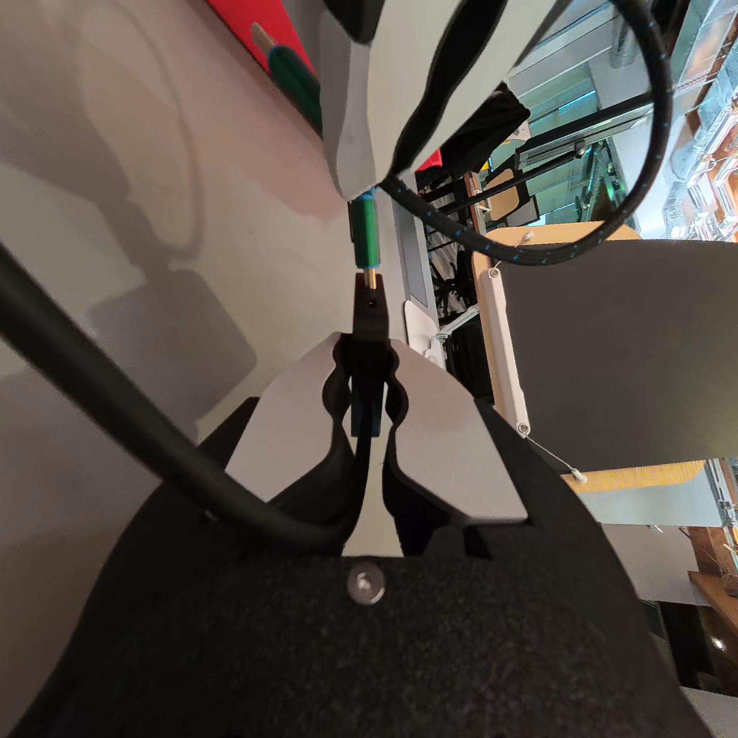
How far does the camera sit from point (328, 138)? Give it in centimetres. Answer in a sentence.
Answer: Relative to the camera, point (328, 138) sits at a depth of 9.6 cm.
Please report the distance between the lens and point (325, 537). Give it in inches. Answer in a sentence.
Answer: The estimated depth of point (325, 537) from the camera is 2.6 in.
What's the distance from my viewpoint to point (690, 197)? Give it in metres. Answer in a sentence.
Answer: In camera coordinates, point (690, 197) has a depth of 3.767 m.
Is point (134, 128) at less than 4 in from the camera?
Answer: No
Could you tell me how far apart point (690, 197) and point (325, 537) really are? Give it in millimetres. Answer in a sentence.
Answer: From point (690, 197) to point (325, 537) it is 5795 mm.
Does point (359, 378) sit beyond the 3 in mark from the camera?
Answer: Yes
